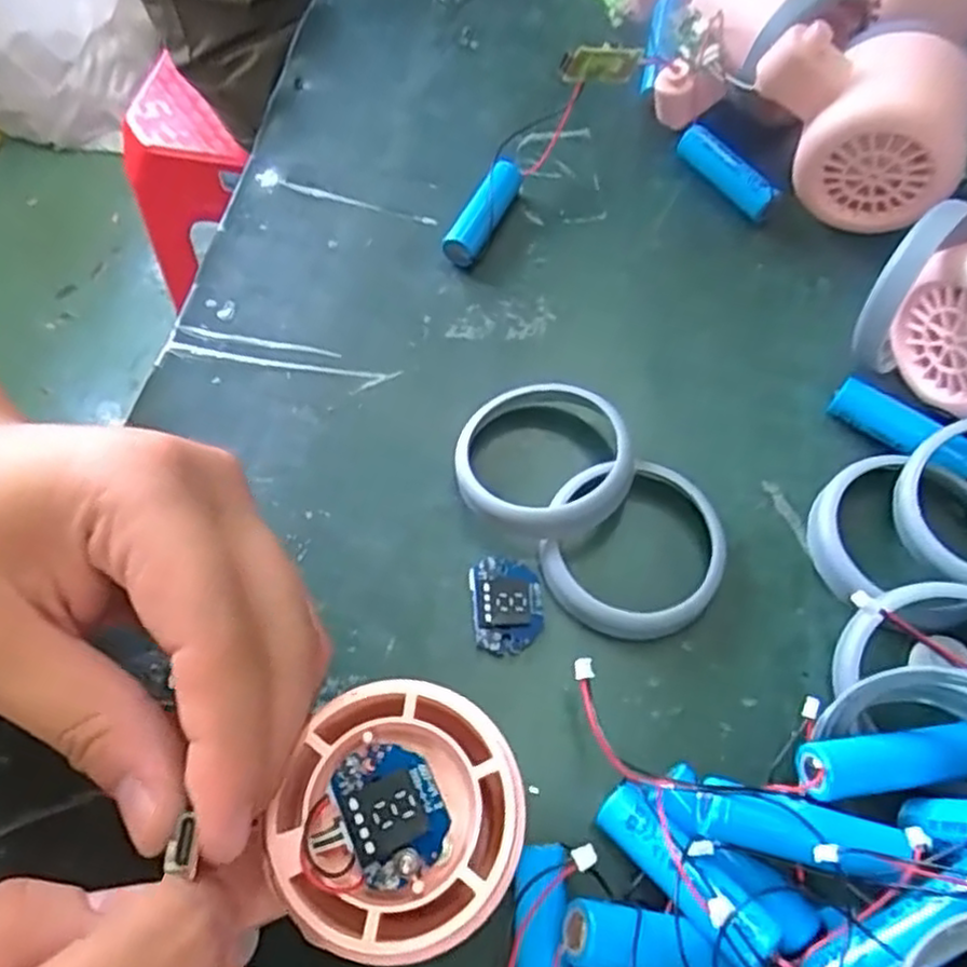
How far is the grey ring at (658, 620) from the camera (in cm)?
24.0
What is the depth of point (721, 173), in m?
0.308
